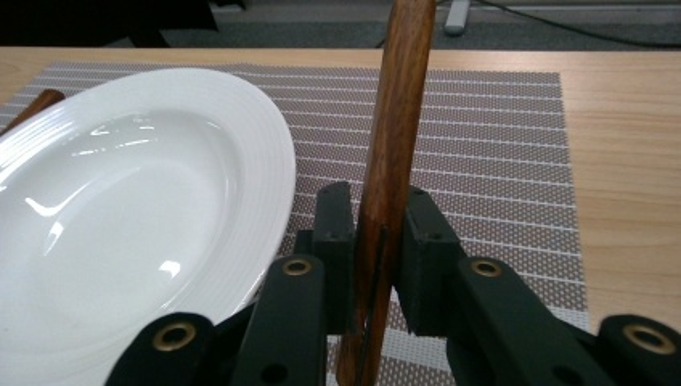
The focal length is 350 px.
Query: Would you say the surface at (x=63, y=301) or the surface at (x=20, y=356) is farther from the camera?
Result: the surface at (x=63, y=301)
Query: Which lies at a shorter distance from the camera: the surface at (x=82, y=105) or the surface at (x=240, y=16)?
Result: the surface at (x=82, y=105)
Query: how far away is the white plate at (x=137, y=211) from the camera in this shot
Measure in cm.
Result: 20.1cm
